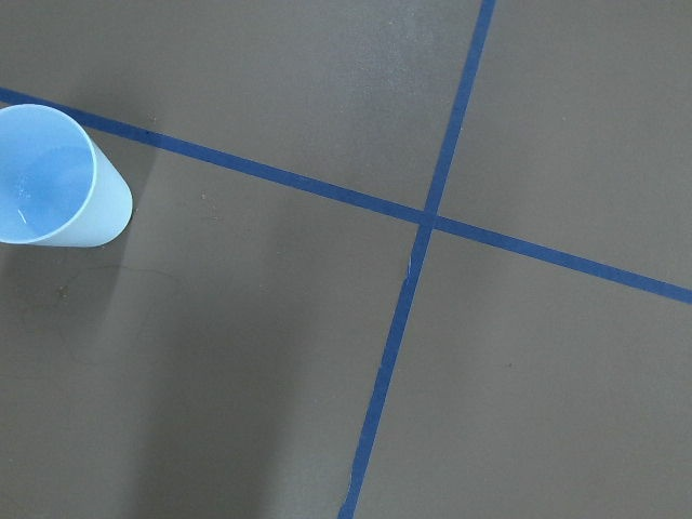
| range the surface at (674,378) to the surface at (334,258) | 26.4 cm. |
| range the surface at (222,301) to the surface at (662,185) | 34.1 cm. |
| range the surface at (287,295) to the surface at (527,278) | 17.5 cm. |
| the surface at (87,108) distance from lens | 35.8 cm. |
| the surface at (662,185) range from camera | 38.0 cm. |
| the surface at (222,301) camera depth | 35.0 cm. |
